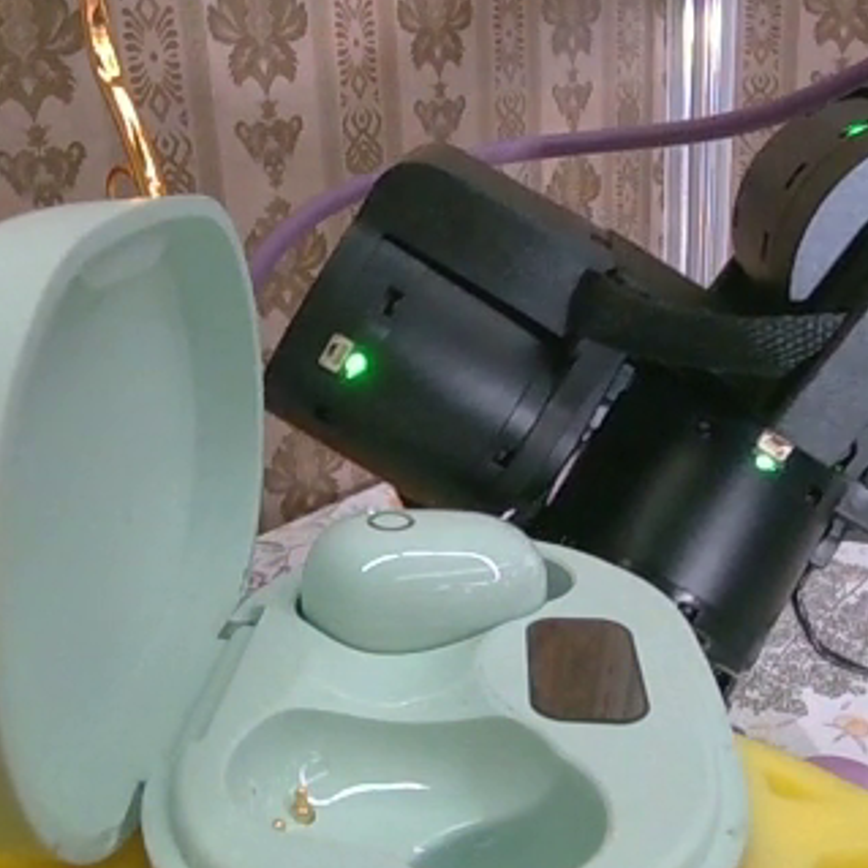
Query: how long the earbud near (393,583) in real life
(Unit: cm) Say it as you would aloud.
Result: Two centimetres
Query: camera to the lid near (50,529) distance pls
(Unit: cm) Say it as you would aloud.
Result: Seven centimetres
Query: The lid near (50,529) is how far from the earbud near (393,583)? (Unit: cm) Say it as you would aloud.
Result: Three centimetres
